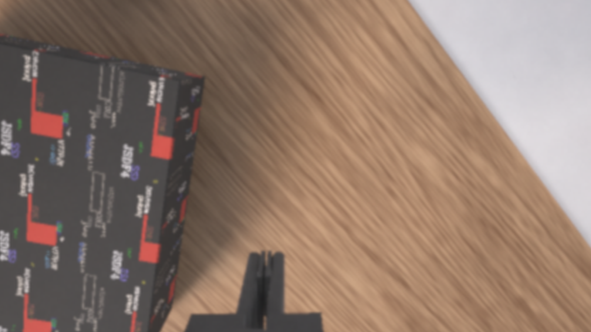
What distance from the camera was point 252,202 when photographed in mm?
248

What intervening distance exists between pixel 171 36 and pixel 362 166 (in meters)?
0.129

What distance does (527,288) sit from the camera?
0.263 meters

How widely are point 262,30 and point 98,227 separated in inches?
5.11

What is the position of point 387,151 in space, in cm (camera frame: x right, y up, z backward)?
(5.4, 0.9, -24.1)

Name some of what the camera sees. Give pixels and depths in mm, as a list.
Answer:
- box (44, 190): 191 mm

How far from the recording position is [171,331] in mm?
269

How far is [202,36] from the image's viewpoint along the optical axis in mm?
225

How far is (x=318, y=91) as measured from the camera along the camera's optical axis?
23.2cm

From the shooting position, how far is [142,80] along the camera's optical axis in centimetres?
18.0

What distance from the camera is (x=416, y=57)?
0.749ft

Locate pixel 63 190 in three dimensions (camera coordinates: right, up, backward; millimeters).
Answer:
(-107, -11, -191)

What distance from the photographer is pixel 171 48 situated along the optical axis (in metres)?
0.227
